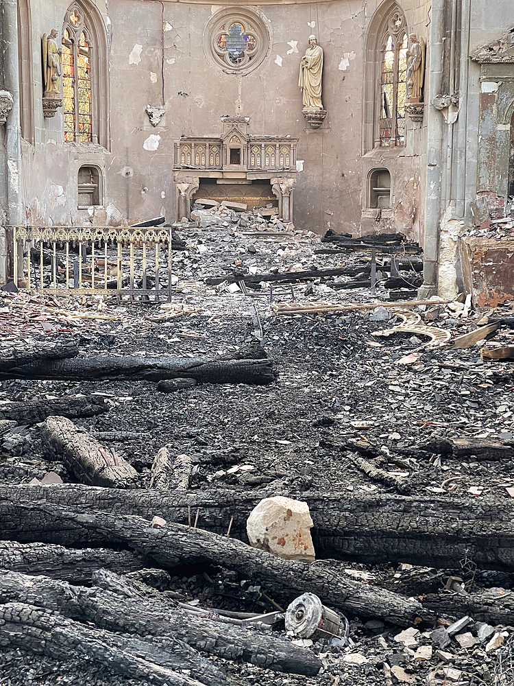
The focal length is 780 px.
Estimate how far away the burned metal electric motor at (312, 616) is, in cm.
361.9
